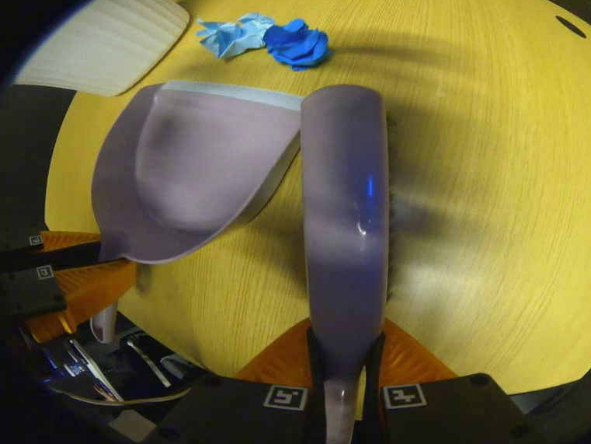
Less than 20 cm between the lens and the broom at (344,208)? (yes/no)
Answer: Yes
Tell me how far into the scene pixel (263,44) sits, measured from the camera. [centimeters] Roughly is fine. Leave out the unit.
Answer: 16
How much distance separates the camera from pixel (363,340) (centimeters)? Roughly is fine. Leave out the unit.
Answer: 10
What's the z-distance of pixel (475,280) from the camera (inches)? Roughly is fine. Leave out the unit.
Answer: 5
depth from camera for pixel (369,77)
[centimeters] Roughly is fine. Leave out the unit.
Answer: 14
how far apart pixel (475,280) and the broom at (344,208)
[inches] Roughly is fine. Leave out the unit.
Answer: 5
